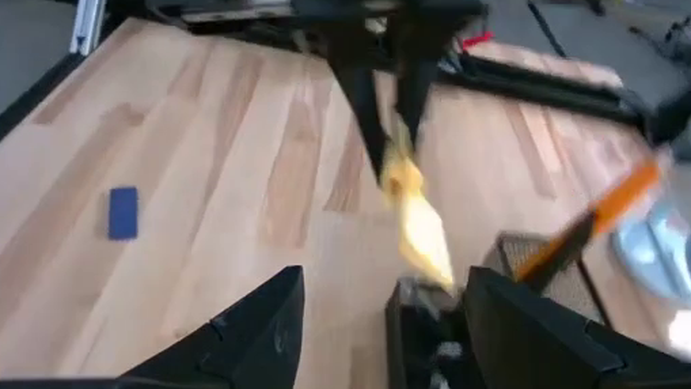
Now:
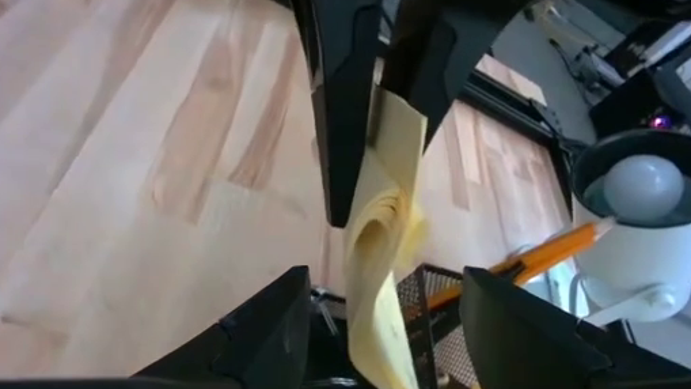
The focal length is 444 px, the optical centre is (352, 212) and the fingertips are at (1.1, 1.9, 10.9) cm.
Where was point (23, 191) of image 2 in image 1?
[173, 243]
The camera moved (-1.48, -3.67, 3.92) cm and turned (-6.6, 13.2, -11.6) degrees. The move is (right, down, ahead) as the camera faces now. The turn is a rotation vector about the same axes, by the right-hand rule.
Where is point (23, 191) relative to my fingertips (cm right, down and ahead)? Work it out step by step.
Same point in image 1: (173, 243)
Lens distortion: small
Without the rotation = (173, 243) rotated by (6.6, -13.2, 11.6) degrees = (41, 140)
Parallax in y = 140 - 191 = -51 px
Pixels from centre = 140 - 212 = -72 px
Depth = (focal length * move down - pixels from centre * move ahead) / parallax = (444 * (-3.67) - (-72) * 3.92) / (-51) = (-1629.48 - (-282.24)) / (-51) = -1347.24 / (-51) = 26.4 cm
Right of the camera ≈ -19.8 cm
Down from the camera ≈ -1.3 cm
From the fingertips = (right, down, depth) - fingertips = (-19.8, -1.3, 26.4) - (1.1, 1.9, 10.9) = (-20.9, -3.2, 15.5) cm
Between the fingers? no
